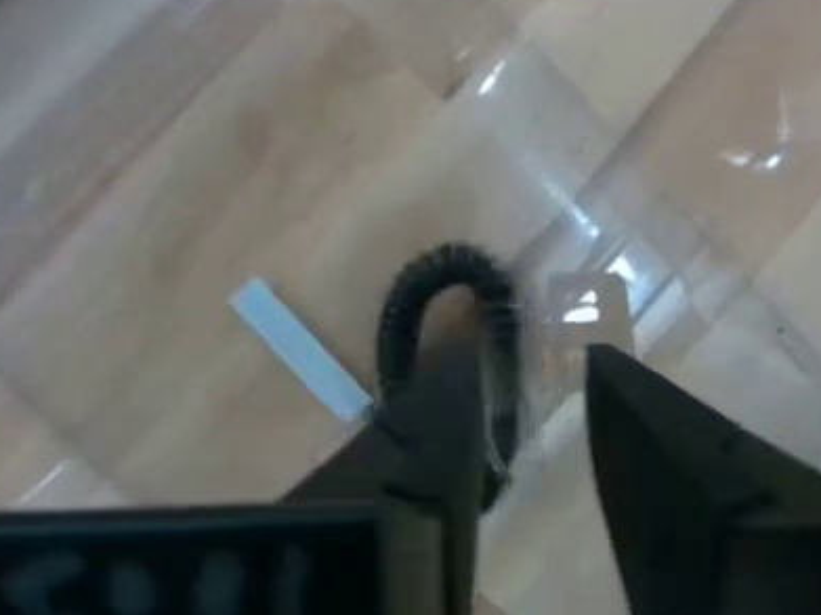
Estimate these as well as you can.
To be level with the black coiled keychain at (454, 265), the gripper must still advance 7.7 centimetres.
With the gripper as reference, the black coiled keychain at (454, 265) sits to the left.
